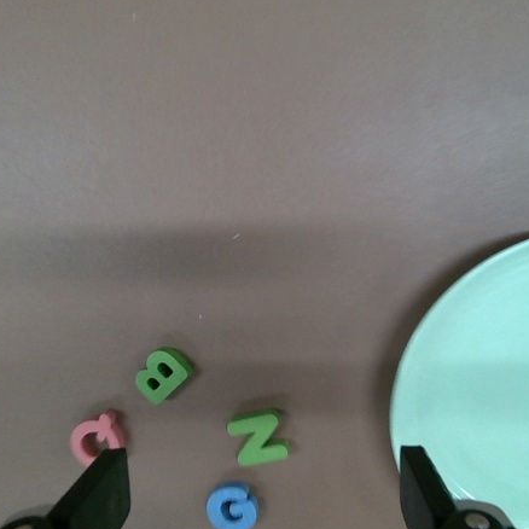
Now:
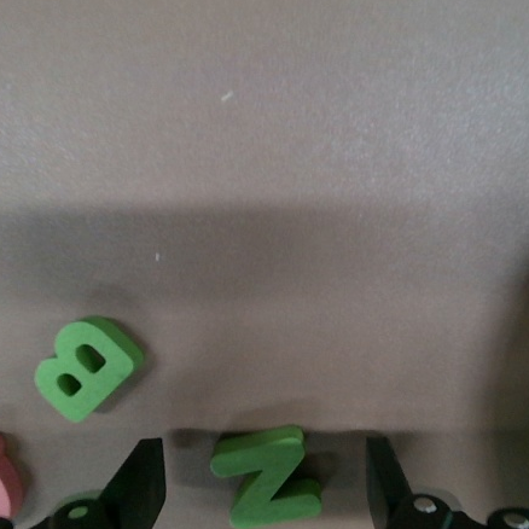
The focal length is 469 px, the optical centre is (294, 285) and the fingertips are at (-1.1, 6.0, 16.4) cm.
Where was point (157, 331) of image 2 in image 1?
[200, 356]
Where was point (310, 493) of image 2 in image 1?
[281, 444]
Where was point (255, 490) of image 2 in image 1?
[251, 443]
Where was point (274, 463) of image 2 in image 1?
[261, 427]
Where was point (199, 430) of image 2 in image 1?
[222, 409]
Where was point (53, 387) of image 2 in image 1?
[145, 385]
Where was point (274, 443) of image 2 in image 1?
[261, 417]
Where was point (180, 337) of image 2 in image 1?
[212, 359]
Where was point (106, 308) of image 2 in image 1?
[173, 343]
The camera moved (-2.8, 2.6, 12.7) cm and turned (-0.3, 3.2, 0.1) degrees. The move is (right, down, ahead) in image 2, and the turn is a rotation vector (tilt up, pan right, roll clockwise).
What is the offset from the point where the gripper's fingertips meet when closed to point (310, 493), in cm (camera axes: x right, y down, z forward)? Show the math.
In image 1: (281, 444)
Lens distortion: small
Without the rotation = (281, 444) rotated by (0.3, -3.2, -0.1) degrees = (255, 442)
Parallax in x = 255 - 310 = -55 px
Pixels from centre = 255 - 294 = -39 px
Depth = (focal length * move right - pixels from centre * move ahead) / parallax = (469 * (-2.8) - (-39) * 12.7) / (-55) = (-1313.2 - (-495.3)) / (-55) = -817.9 / (-55) = 14.9 cm
Right of the camera = (x - centre x) * depth / focal length = (310 - 294) * 14.9 / 469 = 0.5 cm
Down from the camera = (y - centre y) * depth / focal length = (493 - 285) * 14.9 / 469 = 6.6 cm
From the fingertips = (right, down, depth) - fingertips = (0.5, 6.6, 14.9) - (-1.1, 6.0, 16.4) = (1.6, 0.6, -1.5) cm
Between the fingers? yes
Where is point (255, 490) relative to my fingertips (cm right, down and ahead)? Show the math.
In image 1: (251, 443)
Lens distortion: small
Without the rotation = (251, 443) rotated by (0.3, -3.2, -0.1) degrees = (225, 441)
Parallax in y = 441 - 490 = -49 px
Pixels from centre = 441 - 285 = 156 px
Depth = (focal length * move down - pixels from centre * move ahead) / parallax = (469 * 2.6 - 156 * 12.7) / (-49) = (1219.4 - 1981.2) / (-49) = -761.8 / (-49) = 15.5 cm
Right of the camera = (x - centre x) * depth / focal length = (255 - 294) * 15.5 / 469 = -1.3 cm
Down from the camera = (y - centre y) * depth / focal length = (490 - 285) * 15.5 / 469 = 6.8 cm
From the fingertips = (right, down, depth) - fingertips = (-1.3, 6.8, 15.5) - (-1.1, 6.0, 16.4) = (-0.2, 0.8, -0.9) cm
Between the fingers? yes
